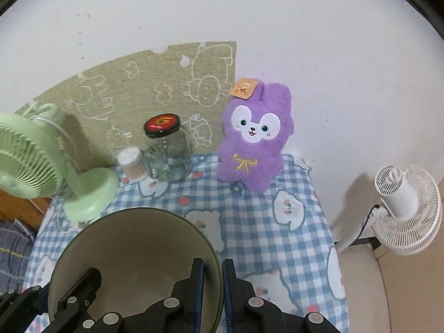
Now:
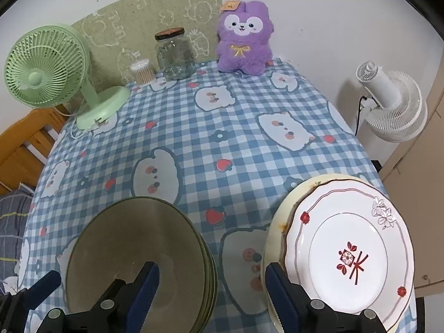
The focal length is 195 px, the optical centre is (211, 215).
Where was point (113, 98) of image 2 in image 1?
[99, 194]
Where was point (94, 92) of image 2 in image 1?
[78, 179]
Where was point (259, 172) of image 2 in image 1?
out of view
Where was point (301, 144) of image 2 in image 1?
hidden
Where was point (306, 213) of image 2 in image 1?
out of view
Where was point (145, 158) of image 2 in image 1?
hidden
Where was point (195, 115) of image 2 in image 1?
hidden
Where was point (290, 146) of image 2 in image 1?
hidden
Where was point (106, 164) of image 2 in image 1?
hidden
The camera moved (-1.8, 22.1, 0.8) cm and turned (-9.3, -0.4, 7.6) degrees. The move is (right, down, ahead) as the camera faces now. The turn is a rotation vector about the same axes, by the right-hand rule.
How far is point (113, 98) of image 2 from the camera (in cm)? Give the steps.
Same point in image 1: (99, 194)
Lens distortion: too large to triangulate
Depth by eye ≈ 38.7 cm
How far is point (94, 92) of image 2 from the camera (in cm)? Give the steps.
Same point in image 1: (78, 179)
Lens distortion: too large to triangulate
Depth by eye ≈ 36.0 cm
